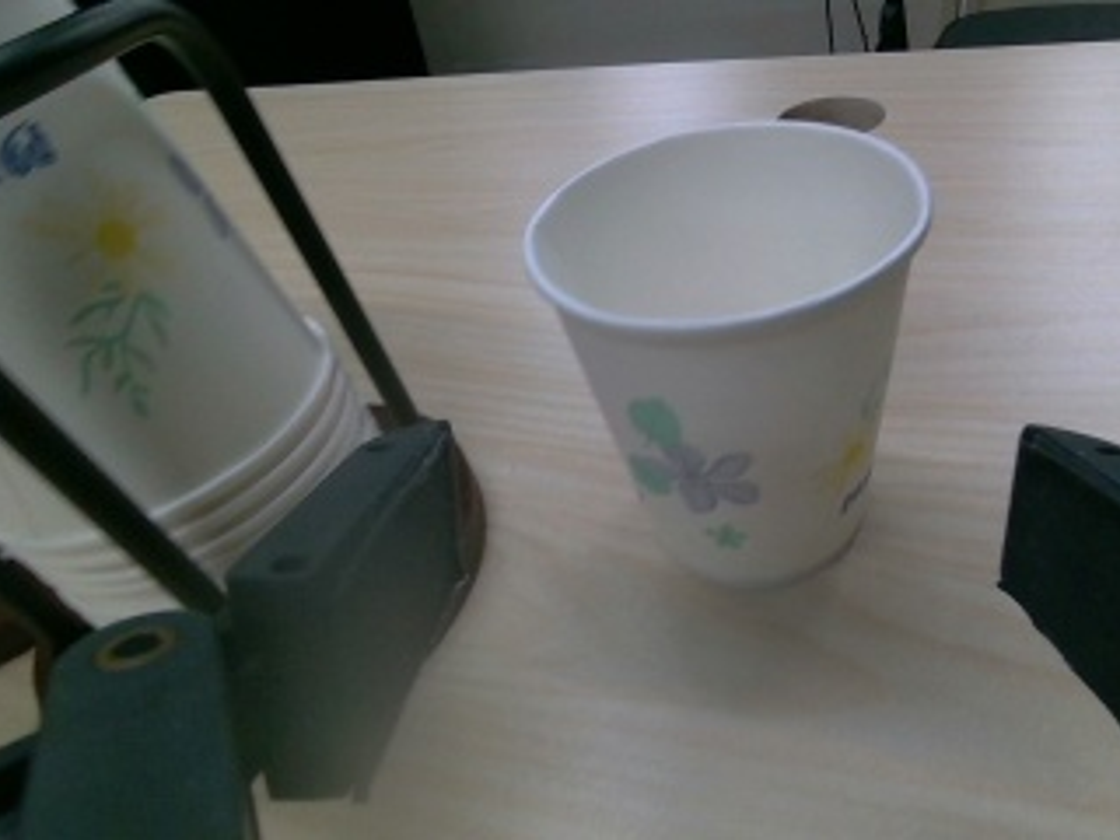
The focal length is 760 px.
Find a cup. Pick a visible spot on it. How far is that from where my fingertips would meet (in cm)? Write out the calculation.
Where the fingertips would meet: at (723, 463), depth ≈ 11.2 cm
Cup: at (736, 351), depth ≈ 11.5 cm
Forward = object depth − fingertip depth = 11.5 − 11.2 = 0.3 cm
Right of the fingertips ≈ 0.2 cm
Down from the fingertips ≈ -1.7 cm
Distance = √(forward² + right² + down²) = √(0.3² + 0.2² + (-1.7)²) = 1.7 cm
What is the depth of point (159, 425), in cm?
13.1
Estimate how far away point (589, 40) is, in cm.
153.0
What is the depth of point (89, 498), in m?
0.11
